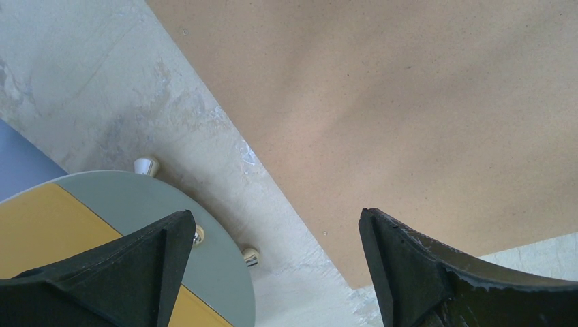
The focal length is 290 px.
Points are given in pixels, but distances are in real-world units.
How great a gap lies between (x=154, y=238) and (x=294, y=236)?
232 millimetres

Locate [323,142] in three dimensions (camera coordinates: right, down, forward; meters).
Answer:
(0.027, -0.022, 0.264)

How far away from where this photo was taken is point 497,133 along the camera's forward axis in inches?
9.07

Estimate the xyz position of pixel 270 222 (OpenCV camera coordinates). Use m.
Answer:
(-0.025, 0.062, 0.322)

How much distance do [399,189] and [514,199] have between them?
98 mm

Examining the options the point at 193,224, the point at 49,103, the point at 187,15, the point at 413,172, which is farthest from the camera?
the point at 49,103

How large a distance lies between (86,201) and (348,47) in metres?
0.236

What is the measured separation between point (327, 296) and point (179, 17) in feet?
1.109

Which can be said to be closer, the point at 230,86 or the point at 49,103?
the point at 230,86

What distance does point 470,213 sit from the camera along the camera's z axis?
26.8 centimetres

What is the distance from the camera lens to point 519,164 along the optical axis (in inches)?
9.39

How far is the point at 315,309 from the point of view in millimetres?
379

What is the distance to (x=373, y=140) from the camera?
0.254 meters

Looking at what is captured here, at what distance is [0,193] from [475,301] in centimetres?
46.8

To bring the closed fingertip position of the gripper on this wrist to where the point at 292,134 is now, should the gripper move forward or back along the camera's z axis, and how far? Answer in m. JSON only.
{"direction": "forward", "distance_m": 0.118}

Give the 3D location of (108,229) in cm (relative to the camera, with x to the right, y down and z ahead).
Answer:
(-14.4, 4.9, 22.6)

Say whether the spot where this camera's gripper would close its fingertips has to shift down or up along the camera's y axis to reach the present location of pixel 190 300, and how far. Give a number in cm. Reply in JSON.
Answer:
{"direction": "down", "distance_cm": 8.8}

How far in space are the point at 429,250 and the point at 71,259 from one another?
0.352ft

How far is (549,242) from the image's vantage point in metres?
0.270

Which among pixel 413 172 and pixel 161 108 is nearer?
pixel 413 172

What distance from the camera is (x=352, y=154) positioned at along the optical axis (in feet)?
0.867

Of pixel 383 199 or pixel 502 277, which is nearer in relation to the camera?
pixel 502 277

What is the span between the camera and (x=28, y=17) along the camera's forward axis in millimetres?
263

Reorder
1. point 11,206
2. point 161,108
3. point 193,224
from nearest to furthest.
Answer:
point 193,224 < point 11,206 < point 161,108

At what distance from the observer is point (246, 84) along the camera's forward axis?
252mm

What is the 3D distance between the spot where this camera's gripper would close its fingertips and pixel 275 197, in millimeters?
158

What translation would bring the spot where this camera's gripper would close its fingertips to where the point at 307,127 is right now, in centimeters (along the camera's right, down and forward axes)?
(2.0, -5.9, 11.2)
